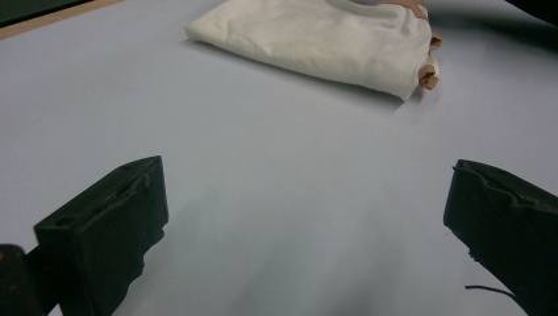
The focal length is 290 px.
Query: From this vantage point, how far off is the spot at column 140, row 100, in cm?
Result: Roughly 22 cm.
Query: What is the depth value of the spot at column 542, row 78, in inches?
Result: It's 10 in away.
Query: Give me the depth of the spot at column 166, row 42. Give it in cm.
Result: About 28 cm from the camera.
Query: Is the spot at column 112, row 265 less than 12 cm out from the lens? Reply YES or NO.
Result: YES.
